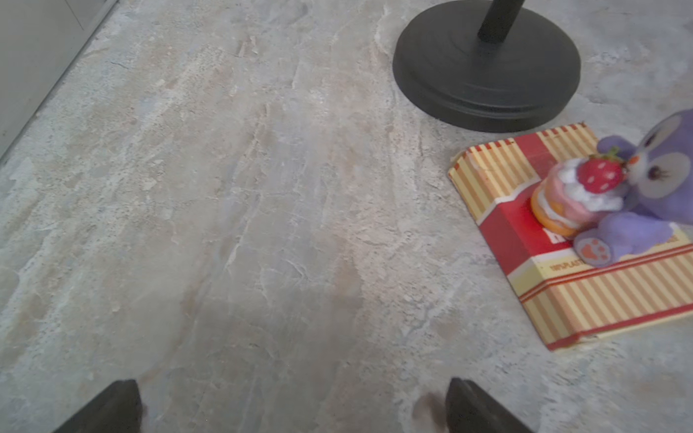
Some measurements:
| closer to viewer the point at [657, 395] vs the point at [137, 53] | The point at [657, 395] |
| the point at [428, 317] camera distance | 15.0 cm |
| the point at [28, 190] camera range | 17.1 cm |
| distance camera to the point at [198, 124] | 19.8 cm |
